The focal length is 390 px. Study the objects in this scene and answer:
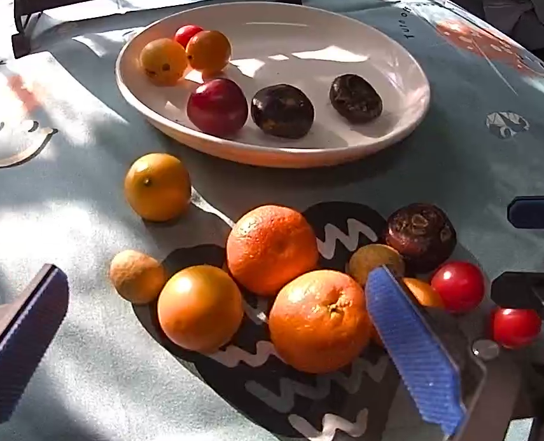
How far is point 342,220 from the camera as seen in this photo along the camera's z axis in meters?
0.23

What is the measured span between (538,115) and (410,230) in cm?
24.2

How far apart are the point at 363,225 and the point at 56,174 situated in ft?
0.66

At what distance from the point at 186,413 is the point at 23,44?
407 mm

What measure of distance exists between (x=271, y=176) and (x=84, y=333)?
148mm

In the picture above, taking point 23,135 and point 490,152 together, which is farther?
point 490,152

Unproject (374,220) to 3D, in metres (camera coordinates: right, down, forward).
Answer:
(0.063, 0.001, 0.236)

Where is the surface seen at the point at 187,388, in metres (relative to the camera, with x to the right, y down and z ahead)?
(-0.035, 0.077, 0.163)

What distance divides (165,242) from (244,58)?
0.696 feet

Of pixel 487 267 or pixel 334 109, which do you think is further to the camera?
pixel 334 109

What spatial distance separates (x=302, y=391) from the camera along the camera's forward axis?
16.8 centimetres

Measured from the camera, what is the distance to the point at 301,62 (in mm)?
345

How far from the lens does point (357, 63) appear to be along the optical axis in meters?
0.35

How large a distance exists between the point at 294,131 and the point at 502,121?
0.660ft

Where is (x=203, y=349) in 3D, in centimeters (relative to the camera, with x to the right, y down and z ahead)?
(-2.8, 5.8, 16.4)

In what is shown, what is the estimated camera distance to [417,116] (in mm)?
252

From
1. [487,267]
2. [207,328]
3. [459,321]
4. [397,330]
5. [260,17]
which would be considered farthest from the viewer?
[260,17]

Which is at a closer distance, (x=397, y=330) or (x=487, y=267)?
(x=397, y=330)

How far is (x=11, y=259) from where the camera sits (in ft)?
0.61

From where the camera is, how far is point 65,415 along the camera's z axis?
0.14 meters

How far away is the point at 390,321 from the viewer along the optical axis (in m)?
0.11

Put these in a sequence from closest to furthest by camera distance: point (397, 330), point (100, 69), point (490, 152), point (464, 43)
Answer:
point (397, 330) < point (490, 152) < point (100, 69) < point (464, 43)

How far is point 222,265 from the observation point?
0.676 ft
